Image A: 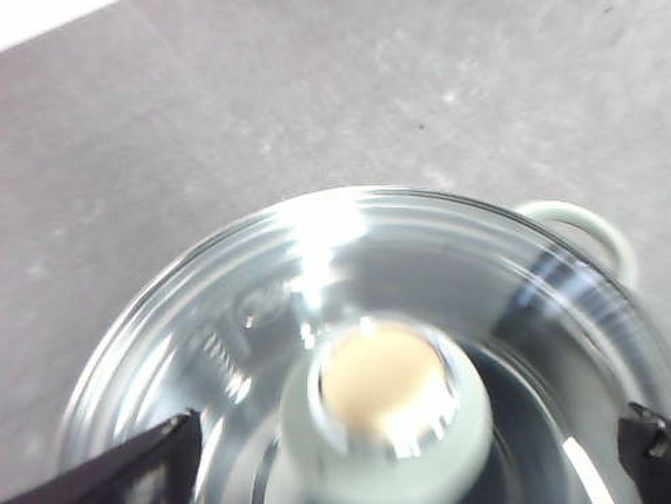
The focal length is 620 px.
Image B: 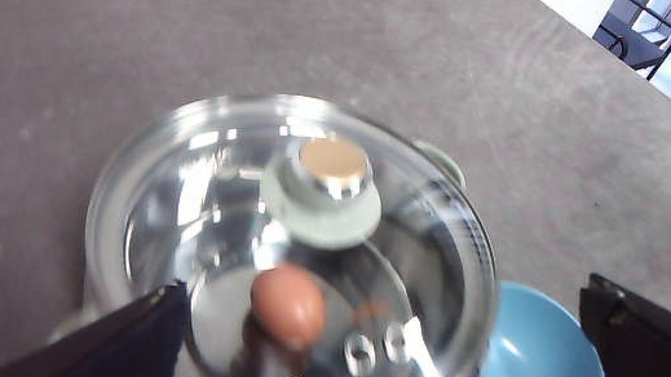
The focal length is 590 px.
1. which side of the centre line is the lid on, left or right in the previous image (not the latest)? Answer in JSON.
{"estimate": "right"}
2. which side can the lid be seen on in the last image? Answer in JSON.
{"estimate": "left"}
